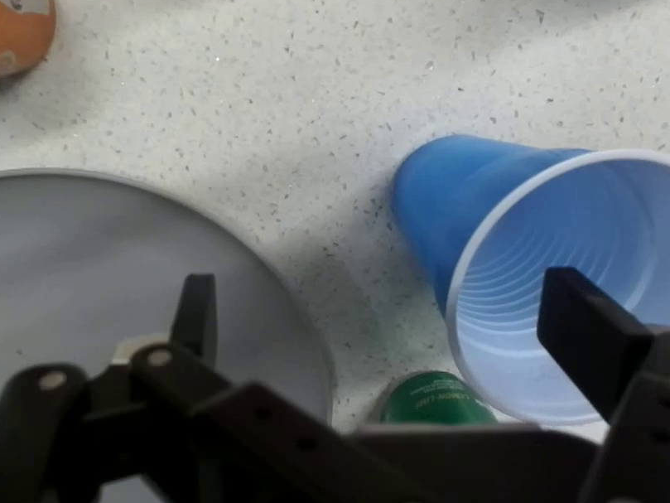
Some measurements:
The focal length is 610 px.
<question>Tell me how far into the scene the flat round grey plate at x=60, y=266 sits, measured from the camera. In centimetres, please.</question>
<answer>27.5</answer>
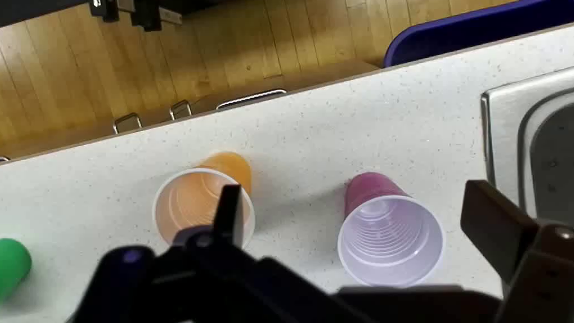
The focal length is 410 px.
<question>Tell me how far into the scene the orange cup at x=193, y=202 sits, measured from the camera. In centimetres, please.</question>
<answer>45.2</answer>
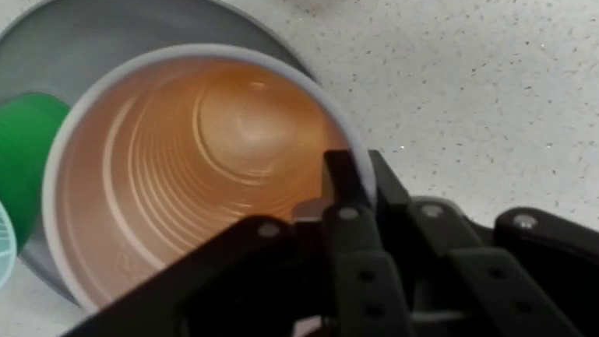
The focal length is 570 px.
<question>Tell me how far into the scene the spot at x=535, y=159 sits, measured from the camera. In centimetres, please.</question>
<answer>35.3</answer>
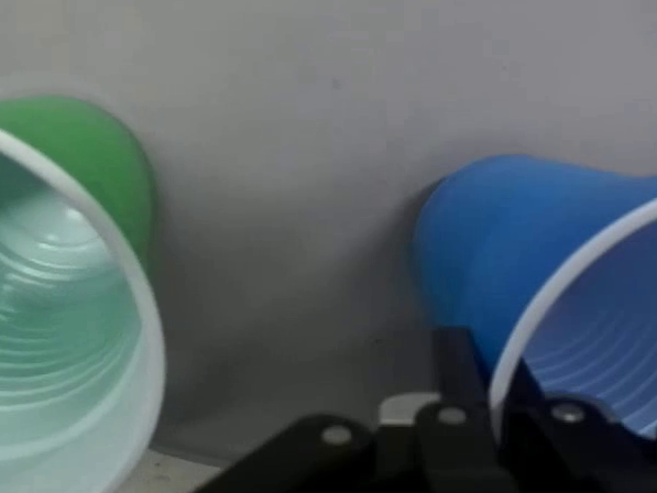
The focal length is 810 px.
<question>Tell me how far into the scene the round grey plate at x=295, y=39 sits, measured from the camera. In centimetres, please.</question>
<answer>24.1</answer>
